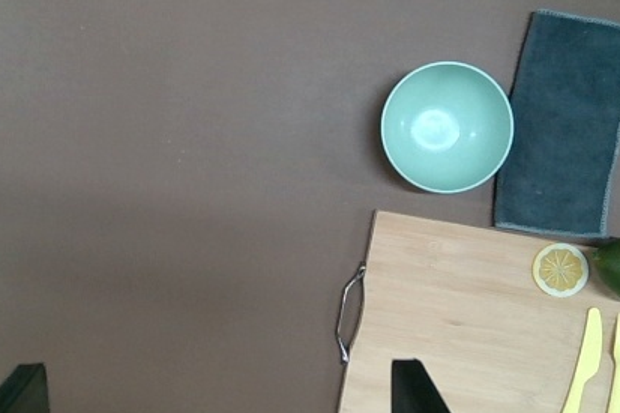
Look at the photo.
### how wide would u say the slice at <559, 269> is
(Unit: centimetres) No need to be exact.
Something like 6 cm.

### how wide would u say the green bowl at <448, 117> is
(Unit: centimetres) No need to be exact.
Something like 13 cm.

### Depth reading at the cutting board at <455, 302>, in centimetres? No need to be exact.
63 cm.

